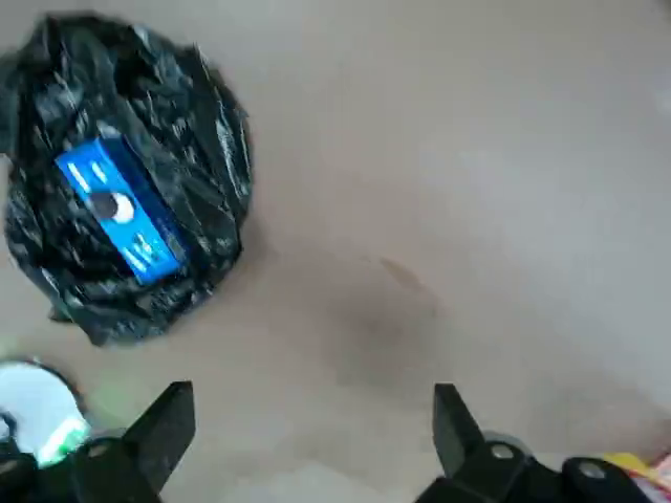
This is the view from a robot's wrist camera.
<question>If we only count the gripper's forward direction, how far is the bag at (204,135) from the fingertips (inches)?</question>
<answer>11.9 inches or so.</answer>
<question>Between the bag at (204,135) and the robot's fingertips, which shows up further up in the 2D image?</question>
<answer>In the 2D image, the bag at (204,135) appears further up.</answer>
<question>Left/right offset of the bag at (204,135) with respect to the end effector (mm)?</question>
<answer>141 millimetres left or so.</answer>
